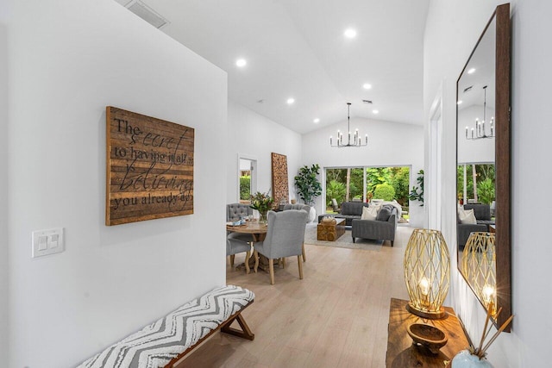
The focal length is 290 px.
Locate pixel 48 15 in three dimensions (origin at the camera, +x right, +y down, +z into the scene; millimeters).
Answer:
(-1094, -809, 1392)

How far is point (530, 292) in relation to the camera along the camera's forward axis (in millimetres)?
722

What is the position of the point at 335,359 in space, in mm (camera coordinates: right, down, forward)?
(468, 1373, 2256)

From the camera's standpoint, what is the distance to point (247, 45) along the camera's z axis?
14.3ft

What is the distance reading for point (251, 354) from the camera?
2.32m

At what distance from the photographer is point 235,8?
3473mm

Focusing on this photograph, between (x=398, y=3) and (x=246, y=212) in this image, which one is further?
(x=246, y=212)

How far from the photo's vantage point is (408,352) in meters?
1.20

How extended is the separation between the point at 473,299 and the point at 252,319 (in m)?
2.15

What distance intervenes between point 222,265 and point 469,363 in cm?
212

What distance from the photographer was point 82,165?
152 centimetres

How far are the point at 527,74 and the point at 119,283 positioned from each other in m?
2.06

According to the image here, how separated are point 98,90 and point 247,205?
14.3 feet

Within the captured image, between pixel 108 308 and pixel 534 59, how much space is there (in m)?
2.12

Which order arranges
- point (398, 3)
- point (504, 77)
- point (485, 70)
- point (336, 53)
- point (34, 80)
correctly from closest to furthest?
1. point (504, 77)
2. point (485, 70)
3. point (34, 80)
4. point (398, 3)
5. point (336, 53)

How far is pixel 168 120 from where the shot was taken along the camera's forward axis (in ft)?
6.77

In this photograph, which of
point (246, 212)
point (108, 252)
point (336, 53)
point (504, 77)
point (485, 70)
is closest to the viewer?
point (504, 77)

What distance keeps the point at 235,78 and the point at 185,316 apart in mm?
4494

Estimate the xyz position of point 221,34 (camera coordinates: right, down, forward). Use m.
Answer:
(-0.75, -2.05, 3.97)

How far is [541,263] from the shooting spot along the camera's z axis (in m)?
0.67

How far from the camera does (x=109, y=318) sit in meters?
1.67

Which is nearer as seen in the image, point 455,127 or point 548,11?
point 548,11

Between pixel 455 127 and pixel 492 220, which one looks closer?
pixel 492 220
